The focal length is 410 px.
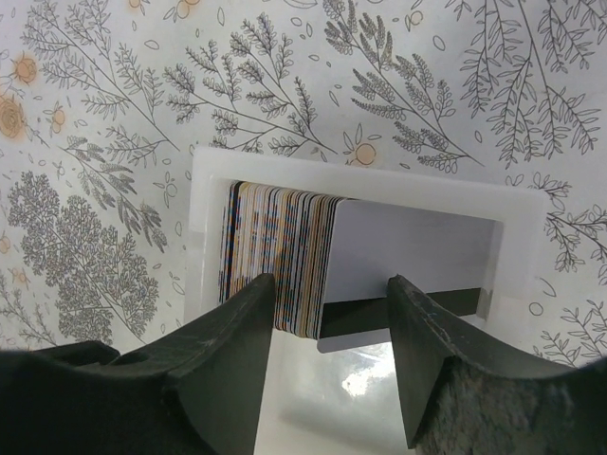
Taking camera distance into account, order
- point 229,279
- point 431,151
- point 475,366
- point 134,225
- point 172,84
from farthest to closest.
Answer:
1. point 134,225
2. point 172,84
3. point 431,151
4. point 229,279
5. point 475,366

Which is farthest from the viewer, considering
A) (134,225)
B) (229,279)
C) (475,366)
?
(134,225)

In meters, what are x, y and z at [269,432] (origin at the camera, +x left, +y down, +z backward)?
(0.020, 0.126, -0.252)

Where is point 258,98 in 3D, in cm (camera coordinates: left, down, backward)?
(2.4, -7.1, -22.9)

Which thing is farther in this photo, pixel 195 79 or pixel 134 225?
pixel 134 225

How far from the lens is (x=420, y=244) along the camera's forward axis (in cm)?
15.6

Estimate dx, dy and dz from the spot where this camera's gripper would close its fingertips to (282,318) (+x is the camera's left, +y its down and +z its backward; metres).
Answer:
(0.018, 0.013, -0.001)

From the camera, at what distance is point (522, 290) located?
0.601 ft

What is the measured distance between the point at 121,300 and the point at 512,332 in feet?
0.808

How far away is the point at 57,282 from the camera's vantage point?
31.5 centimetres

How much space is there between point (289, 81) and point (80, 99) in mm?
155

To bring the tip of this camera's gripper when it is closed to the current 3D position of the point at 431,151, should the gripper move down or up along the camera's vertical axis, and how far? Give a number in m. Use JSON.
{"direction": "up", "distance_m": 0.057}

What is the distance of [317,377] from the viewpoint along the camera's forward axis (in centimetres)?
23.3

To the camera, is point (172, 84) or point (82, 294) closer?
point (172, 84)

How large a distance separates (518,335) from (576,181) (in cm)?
7.5

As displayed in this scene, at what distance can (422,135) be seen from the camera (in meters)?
0.194

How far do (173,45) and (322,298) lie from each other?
18.9 centimetres

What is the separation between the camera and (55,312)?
0.320 meters

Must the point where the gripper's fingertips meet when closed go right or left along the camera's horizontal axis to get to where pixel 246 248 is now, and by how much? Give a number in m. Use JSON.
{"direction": "left", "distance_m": 0.031}

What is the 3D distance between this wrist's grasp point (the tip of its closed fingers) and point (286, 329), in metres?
0.023

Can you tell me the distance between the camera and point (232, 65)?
233 mm

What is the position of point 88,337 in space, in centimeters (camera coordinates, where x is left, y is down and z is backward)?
(15.6, 8.1, -30.8)

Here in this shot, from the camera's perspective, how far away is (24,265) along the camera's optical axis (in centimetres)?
32.9

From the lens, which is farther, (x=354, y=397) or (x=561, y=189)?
(x=354, y=397)

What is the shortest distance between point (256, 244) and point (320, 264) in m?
0.027

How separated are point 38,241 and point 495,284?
317 millimetres

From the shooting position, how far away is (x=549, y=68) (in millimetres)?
169
